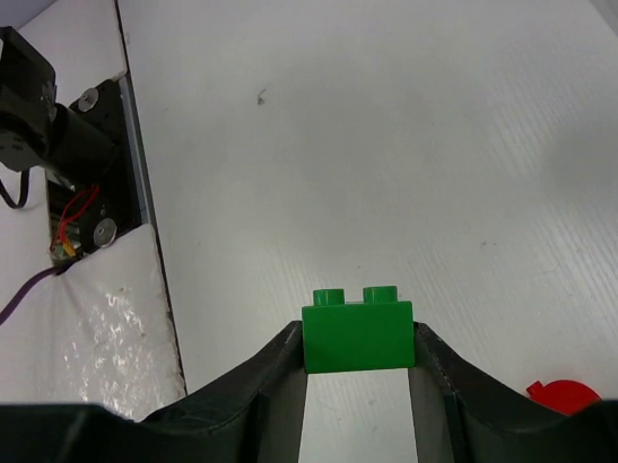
What's the biggest dimension of the green lego?
A) 0.8 centimetres
B) 3.1 centimetres
C) 1.6 centimetres
D) 6.1 centimetres
B
how wide the green lego is?
1.9 centimetres
